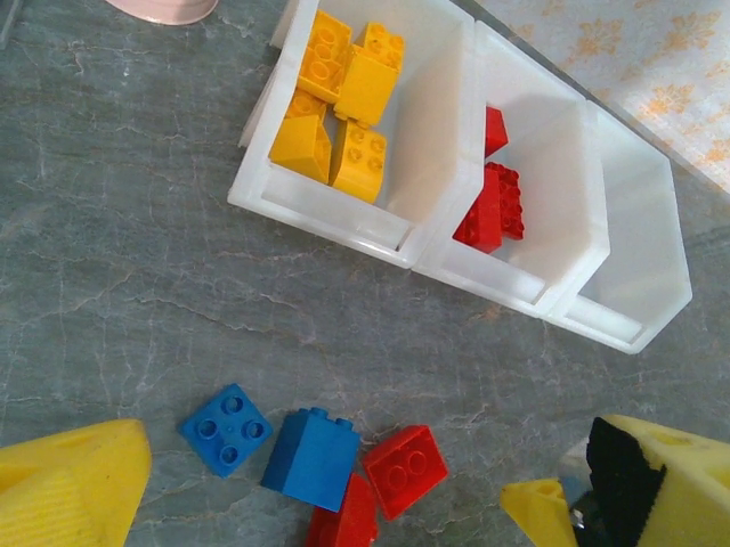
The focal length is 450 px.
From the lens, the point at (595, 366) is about 400mm away.
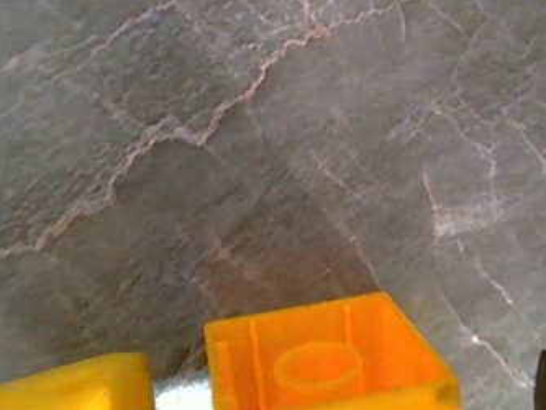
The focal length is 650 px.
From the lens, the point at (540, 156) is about 111mm away.
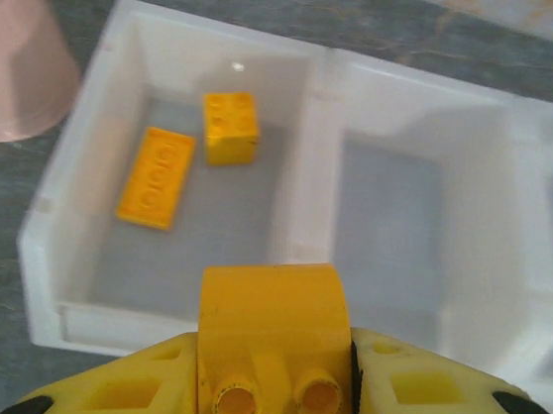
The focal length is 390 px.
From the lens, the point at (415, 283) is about 264mm away.
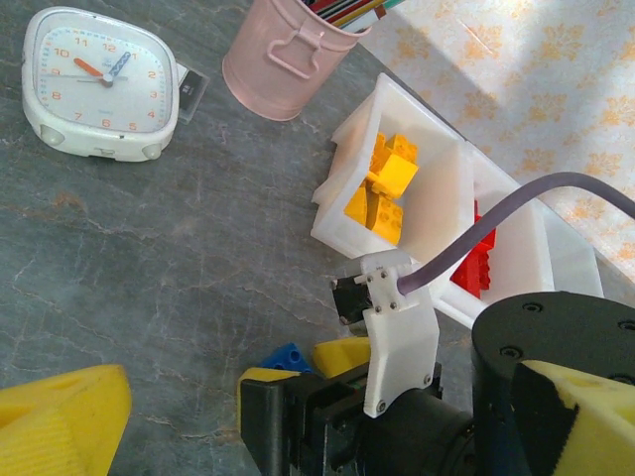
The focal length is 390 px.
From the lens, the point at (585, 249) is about 491mm away.
